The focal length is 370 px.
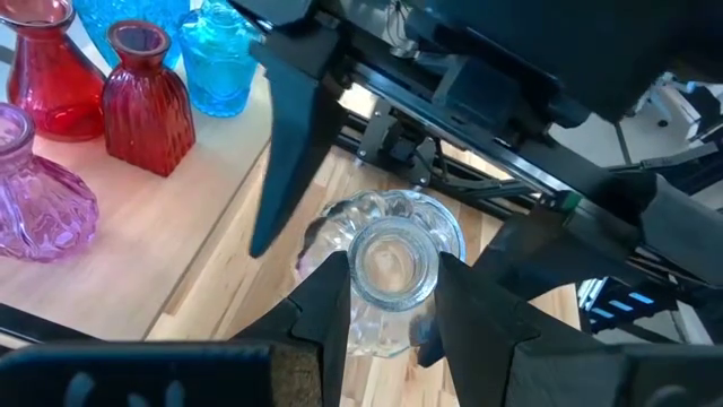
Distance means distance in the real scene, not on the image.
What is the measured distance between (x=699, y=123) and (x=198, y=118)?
4.347 meters

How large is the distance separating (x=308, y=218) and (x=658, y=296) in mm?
656

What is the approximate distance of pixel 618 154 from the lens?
2729 millimetres

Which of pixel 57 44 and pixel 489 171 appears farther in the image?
pixel 489 171

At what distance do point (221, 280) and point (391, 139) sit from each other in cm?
32.9

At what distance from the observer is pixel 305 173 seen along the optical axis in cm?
14.6

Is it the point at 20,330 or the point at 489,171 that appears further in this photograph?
the point at 489,171

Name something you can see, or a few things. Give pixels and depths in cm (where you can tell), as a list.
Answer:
- clear vase [389,266]
- ribbed red vase [144,102]: 25.8 cm
- blue vase [220,62]: 31.4 cm
- pink vase [33,209]: 20.5 cm
- shelf [148,244]: 27.4 cm

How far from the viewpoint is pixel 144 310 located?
25.0 cm

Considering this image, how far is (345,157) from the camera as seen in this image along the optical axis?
0.595 meters

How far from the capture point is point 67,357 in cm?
3.4

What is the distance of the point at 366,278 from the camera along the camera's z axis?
4.22 inches

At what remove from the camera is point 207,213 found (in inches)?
12.02

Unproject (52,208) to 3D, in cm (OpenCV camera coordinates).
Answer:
(-18.5, 0.1, 21.5)

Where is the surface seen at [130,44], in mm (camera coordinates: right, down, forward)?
(-156, -108, 242)

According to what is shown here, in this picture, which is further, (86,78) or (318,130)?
(86,78)

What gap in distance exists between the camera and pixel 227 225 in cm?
46.3

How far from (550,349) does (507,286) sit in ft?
0.255
